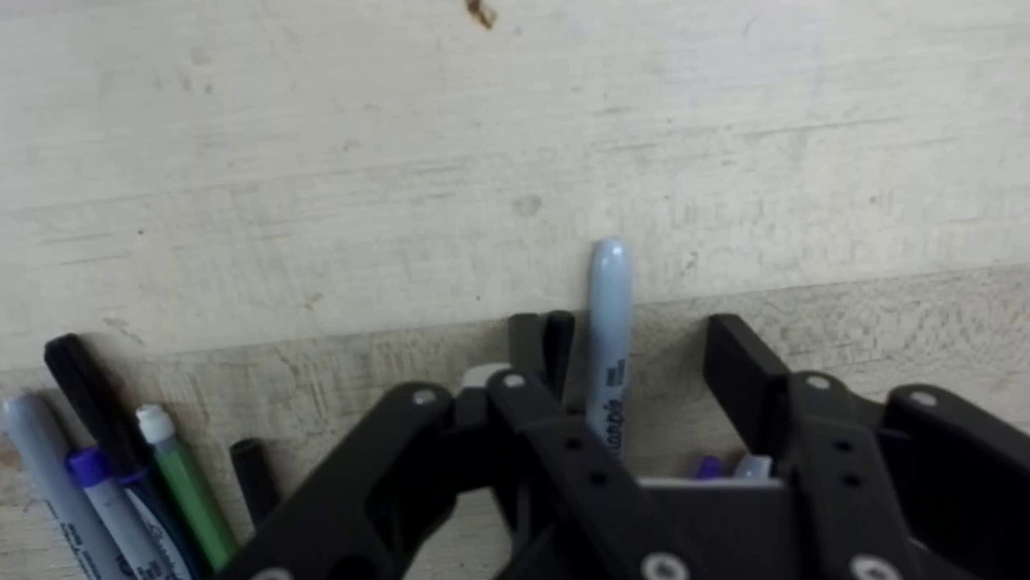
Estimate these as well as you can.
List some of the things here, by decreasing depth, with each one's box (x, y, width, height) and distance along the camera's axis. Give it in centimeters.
- green pen: [136, 404, 101, 168], 18.3 cm
- purple pen: [695, 456, 28, 24], 18.0 cm
- gray marker: [67, 447, 108, 133], 17.7 cm
- gray marker: [4, 395, 130, 185], 17.5 cm
- black marker: [44, 334, 166, 246], 16.8 cm
- light blue marker: [586, 238, 46, 220], 16.0 cm

